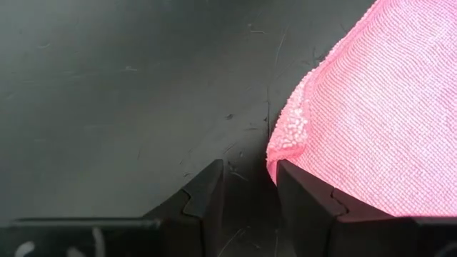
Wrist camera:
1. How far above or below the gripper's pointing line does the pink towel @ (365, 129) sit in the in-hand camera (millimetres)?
Up by 10mm.
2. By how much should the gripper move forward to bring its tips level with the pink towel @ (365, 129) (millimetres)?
Around 30mm.
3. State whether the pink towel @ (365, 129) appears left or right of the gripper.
Right.
